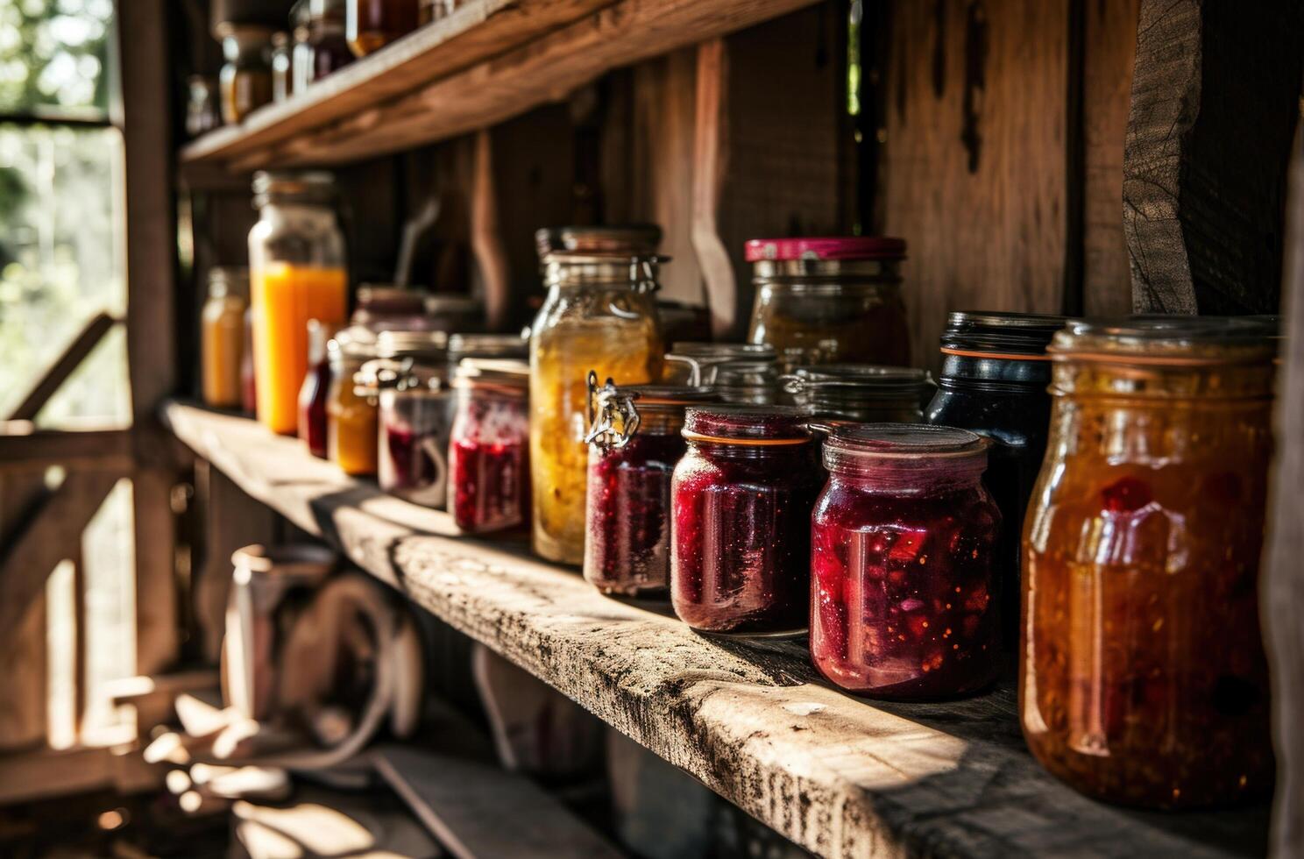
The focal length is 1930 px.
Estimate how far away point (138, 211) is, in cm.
201.8
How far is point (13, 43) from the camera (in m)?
2.248
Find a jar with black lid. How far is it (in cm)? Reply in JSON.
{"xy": [1001, 414], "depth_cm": 78.2}
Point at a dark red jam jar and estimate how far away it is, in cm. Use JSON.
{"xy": [903, 562], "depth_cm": 71.4}
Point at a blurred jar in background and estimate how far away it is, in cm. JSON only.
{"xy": [291, 284], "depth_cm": 160.9}
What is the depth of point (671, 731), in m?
0.743
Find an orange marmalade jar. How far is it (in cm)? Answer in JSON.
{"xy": [1149, 564], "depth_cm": 63.7}
